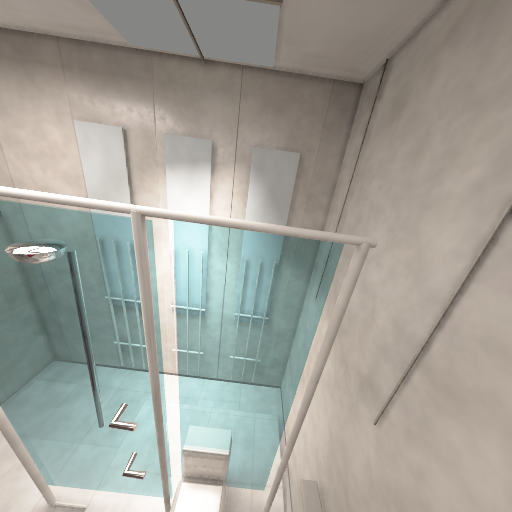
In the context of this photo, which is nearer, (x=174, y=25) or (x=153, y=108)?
(x=174, y=25)

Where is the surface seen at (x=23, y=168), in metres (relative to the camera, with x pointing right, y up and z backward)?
(-1.855, 0.698, -1.453)

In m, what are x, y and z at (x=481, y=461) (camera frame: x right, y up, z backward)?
(0.508, -0.463, -0.410)

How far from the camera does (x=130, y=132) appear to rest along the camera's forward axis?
134.0 centimetres

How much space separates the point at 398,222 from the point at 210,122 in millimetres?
1342

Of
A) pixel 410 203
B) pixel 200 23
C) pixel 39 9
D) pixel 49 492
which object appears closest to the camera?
pixel 410 203

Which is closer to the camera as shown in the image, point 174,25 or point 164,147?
point 174,25

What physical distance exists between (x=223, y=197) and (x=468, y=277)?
1.41 metres

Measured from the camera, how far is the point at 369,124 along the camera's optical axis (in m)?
1.06

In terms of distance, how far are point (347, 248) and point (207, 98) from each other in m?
1.38

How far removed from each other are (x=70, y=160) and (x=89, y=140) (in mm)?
255

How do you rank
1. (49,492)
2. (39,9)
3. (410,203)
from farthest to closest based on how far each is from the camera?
(49,492), (39,9), (410,203)

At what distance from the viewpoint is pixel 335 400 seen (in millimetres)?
1027

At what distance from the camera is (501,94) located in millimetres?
464

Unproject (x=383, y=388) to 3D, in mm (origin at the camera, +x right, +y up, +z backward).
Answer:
(495, -515, -707)

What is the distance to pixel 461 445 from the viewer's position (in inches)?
17.67

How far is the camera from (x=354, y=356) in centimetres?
91.2

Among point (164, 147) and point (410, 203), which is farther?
point (164, 147)

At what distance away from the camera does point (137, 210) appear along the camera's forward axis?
513 millimetres

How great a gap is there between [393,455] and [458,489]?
21.9 cm

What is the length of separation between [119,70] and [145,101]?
0.22 meters

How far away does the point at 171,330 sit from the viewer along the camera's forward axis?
2.01 meters

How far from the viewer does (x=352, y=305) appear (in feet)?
3.24
